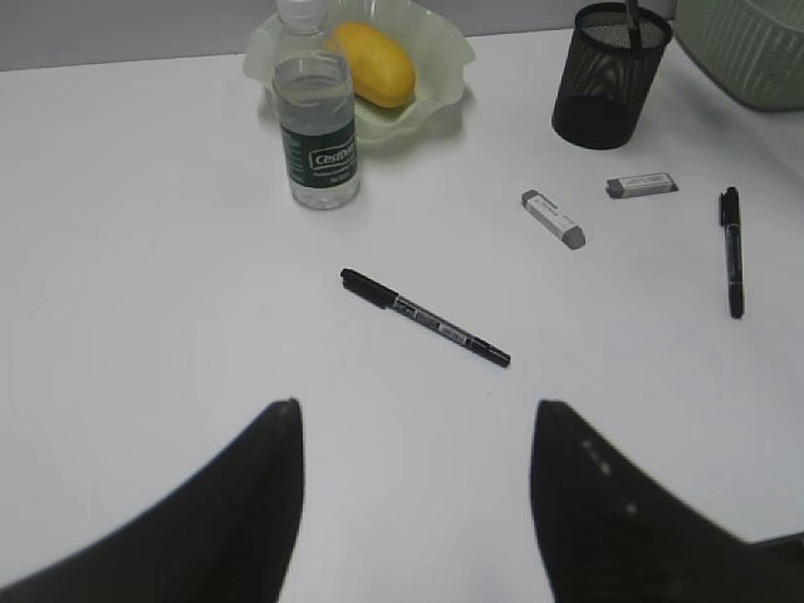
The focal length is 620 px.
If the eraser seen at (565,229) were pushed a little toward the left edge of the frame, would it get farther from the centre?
no
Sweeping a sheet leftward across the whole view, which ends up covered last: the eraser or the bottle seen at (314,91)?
the bottle
